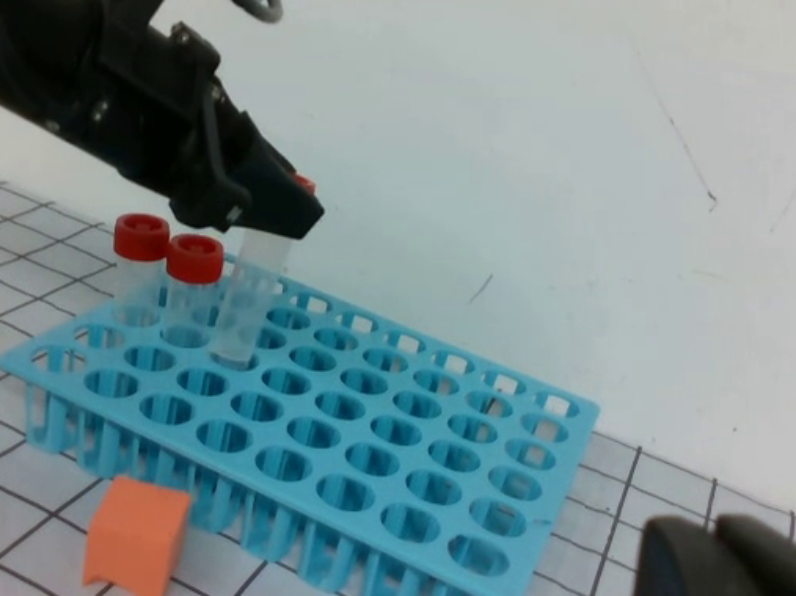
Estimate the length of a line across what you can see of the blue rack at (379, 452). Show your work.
Real size: about 26.5 cm
Edge pixels: (47, 332), (545, 541)
Size in pixels = sqrt((545 - 47)^2 + (541 - 332)^2) = 540 px
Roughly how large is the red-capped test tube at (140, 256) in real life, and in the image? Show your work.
Real size: about 5.9 cm
Edge pixels: (134, 323), (144, 214)
Size in pixels = sqrt((144 - 134)^2 + (323 - 214)^2) = 109 px
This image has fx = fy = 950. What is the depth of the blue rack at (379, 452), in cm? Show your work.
Distance = focal length * real size / size in pixels = 950 * 26.5 / 540 = 46.6 cm
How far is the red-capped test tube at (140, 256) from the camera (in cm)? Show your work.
Distance = focal length * real size / size in pixels = 950 * 5.9 / 109 = 51.4 cm
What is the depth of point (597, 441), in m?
0.608
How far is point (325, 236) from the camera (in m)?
0.669
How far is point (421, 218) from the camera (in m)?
0.633
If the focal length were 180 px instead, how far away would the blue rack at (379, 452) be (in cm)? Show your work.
Distance = focal length * real size / size in pixels = 180 * 26.5 / 540 = 8.8 cm
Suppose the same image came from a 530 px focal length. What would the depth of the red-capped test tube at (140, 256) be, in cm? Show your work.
Distance = focal length * real size / size in pixels = 530 * 5.9 / 109 = 28.7 cm
